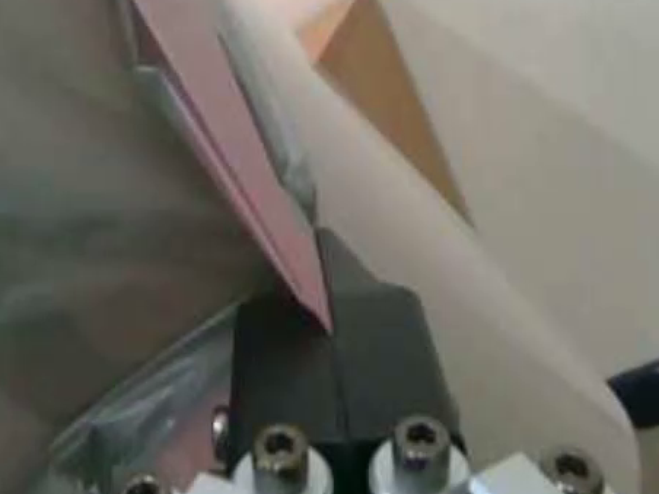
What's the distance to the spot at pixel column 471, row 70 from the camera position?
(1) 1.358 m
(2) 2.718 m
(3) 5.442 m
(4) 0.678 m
4
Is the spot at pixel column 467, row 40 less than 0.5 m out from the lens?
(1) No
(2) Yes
1
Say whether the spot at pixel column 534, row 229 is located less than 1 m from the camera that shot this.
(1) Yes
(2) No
1
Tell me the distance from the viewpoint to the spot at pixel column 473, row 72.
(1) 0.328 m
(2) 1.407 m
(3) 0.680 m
3
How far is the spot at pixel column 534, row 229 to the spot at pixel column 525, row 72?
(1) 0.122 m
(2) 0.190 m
1
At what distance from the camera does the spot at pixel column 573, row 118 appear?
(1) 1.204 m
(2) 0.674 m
2
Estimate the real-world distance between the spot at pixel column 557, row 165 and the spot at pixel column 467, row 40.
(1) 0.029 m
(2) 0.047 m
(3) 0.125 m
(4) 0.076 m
3
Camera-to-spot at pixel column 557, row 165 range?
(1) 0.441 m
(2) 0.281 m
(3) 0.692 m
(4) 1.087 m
3
